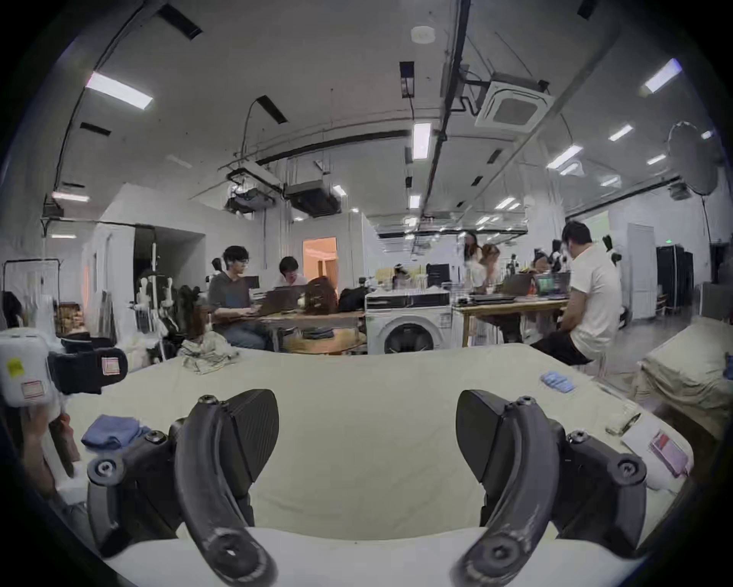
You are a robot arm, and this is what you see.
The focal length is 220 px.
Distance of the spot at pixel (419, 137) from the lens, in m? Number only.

3.105

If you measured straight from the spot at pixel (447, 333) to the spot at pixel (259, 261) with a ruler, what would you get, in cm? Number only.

604.6

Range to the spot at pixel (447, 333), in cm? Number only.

140.2

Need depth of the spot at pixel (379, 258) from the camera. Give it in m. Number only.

7.847

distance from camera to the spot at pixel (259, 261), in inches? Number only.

235.5

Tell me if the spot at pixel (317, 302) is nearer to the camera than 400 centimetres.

Yes

